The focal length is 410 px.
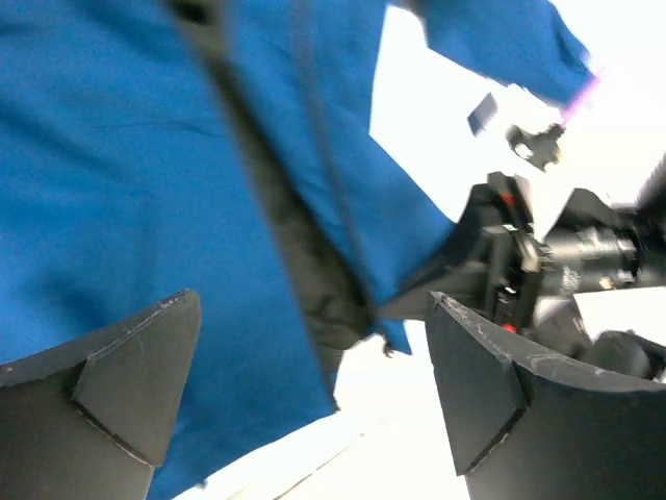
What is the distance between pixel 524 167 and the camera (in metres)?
0.209

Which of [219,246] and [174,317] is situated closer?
[174,317]

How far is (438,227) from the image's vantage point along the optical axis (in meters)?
0.392

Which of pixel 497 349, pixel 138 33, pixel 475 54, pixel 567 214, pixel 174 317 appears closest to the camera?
pixel 497 349

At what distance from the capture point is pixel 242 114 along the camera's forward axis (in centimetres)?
35.4

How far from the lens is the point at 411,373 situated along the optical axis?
1.430 feet

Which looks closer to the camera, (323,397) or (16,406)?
(16,406)

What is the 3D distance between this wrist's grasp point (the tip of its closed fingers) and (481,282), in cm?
16.1

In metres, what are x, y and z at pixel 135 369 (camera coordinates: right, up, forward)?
(-0.047, -0.028, 0.101)

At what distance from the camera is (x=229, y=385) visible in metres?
0.345

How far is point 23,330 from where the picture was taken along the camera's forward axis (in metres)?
0.291

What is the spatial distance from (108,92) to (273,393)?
0.913 feet

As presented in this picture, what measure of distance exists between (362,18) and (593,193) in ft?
0.939

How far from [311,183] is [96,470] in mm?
297

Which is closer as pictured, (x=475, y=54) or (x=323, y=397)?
(x=323, y=397)

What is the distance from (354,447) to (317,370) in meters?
0.108

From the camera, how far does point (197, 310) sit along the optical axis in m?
0.149

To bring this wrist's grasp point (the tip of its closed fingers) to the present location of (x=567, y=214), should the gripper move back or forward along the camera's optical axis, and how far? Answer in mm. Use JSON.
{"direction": "forward", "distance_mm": 94}

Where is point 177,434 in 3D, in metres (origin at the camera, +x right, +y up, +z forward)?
(-0.121, -0.148, 0.332)

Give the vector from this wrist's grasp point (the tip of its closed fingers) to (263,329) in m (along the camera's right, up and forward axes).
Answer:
(-0.047, -0.048, 0.203)

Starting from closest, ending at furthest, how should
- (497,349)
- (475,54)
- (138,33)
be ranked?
1. (497,349)
2. (138,33)
3. (475,54)

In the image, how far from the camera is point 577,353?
436 mm

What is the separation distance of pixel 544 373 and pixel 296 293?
29.5 cm

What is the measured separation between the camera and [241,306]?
347 millimetres

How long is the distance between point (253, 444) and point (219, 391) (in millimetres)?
57

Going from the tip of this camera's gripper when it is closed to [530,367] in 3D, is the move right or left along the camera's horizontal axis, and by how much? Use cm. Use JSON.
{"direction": "right", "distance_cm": 4.5}

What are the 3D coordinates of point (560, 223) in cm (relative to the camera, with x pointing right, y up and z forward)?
(14.2, 1.8, 24.4)
